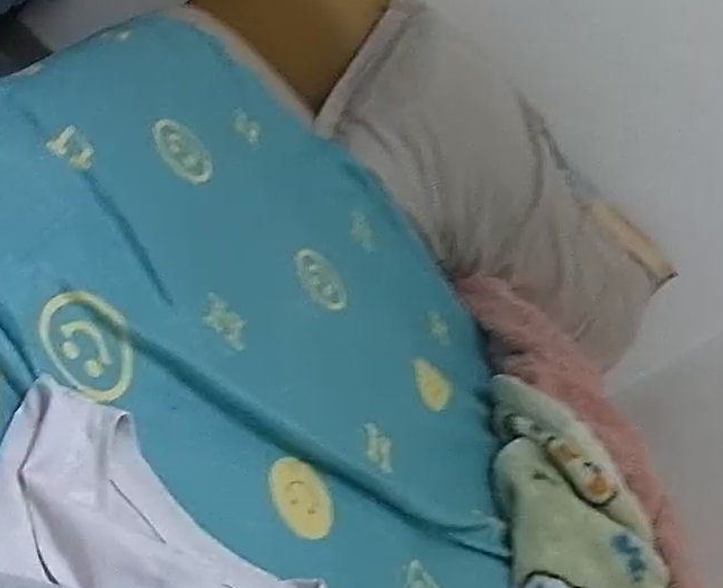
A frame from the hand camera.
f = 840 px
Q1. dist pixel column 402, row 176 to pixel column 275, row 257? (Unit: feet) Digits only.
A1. 1.4

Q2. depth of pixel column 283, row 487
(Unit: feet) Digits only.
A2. 2.0

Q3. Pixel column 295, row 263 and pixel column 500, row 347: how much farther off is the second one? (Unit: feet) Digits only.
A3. 1.1

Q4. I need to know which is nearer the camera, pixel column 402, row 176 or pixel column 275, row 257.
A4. pixel column 275, row 257

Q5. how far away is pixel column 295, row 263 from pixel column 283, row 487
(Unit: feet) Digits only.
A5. 1.0

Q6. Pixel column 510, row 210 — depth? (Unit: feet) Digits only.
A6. 4.3

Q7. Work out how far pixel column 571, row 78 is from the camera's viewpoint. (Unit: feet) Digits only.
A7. 4.6

